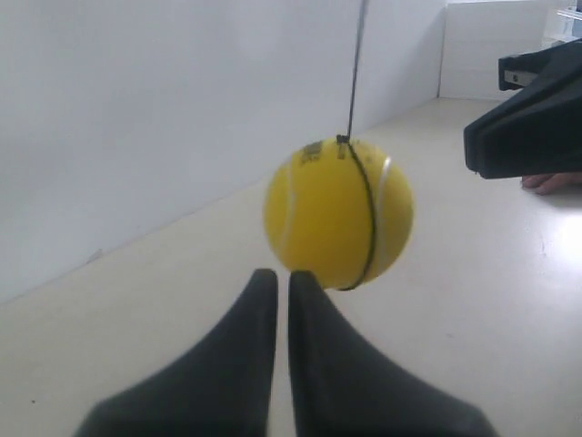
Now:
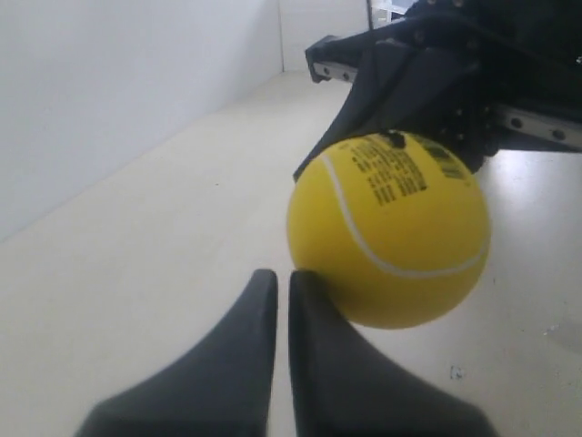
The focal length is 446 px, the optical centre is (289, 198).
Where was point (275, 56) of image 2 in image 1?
[431, 81]
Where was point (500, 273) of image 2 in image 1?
out of view
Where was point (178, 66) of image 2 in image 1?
[340, 82]
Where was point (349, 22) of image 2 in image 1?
[520, 51]
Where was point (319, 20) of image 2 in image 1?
[486, 47]
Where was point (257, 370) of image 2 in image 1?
on the gripper
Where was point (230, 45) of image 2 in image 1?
[390, 66]
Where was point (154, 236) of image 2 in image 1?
hidden
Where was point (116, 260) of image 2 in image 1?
[267, 252]
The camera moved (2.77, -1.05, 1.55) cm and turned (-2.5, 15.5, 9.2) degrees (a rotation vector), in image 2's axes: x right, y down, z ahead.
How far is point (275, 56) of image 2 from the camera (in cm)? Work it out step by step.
Match in image 1: (431, 81)
Lens distortion: small
With the camera's turn undone = (431, 81) rotated by (2.5, -15.5, -9.2) degrees = (286, 54)
Disparity in x = 286 - 275 = 11 px
Pixels from centre = 286 - 289 = -3 px
Depth = (focal length * move right - pixels from centre * move ahead) / disparity = (446 * 2.77 - (-3) * 1.55) / 11 = (1235.42 - (-4.65)) / 11 = 1240.07 / 11 = 112.7 cm
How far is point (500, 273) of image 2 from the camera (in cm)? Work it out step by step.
Match in image 1: out of view, so can't triangulate
Depth: about 38.0 cm
